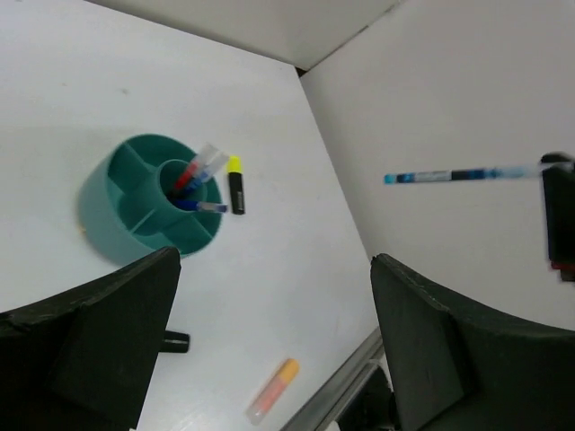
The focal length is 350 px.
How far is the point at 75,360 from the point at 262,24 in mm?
776

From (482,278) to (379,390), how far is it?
34.3 cm

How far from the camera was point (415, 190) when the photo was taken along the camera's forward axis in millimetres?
860

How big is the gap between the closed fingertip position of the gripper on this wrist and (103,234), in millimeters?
293

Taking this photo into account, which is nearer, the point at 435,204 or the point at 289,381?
the point at 289,381

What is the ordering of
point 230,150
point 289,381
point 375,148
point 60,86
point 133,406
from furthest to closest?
point 375,148 > point 230,150 > point 289,381 > point 60,86 > point 133,406

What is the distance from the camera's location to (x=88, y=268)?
0.400m

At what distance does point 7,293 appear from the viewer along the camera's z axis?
1.109ft

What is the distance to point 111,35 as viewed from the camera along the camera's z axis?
0.526 metres

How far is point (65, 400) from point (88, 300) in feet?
0.075

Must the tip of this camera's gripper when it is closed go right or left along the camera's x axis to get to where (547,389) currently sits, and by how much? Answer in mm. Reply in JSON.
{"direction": "right", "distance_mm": 45}

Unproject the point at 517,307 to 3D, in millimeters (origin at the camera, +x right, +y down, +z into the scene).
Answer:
(504, 195, 767)

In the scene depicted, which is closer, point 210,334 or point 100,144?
point 100,144

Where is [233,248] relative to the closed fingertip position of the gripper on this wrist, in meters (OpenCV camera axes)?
(-0.082, 0.031, 0.425)

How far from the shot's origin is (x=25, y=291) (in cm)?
34.9

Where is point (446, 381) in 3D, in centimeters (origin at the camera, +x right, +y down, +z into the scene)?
(3.5, 3.6, 7.8)

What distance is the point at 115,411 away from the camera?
0.097 metres

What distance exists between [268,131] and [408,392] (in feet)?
2.290

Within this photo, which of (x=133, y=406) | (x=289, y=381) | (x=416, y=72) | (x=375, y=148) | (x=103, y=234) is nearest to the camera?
(x=133, y=406)

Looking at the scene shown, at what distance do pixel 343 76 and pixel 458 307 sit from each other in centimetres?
93.0

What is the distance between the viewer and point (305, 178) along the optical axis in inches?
31.68

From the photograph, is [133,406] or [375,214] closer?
[133,406]

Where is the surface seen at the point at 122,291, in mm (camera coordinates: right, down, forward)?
(-47, 21, 101)

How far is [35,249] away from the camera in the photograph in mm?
367

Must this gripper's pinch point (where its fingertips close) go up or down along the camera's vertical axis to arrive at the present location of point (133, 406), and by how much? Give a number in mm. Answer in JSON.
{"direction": "down", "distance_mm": 42}

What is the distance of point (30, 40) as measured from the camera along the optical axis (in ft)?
1.419

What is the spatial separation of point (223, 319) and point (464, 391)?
1.566ft
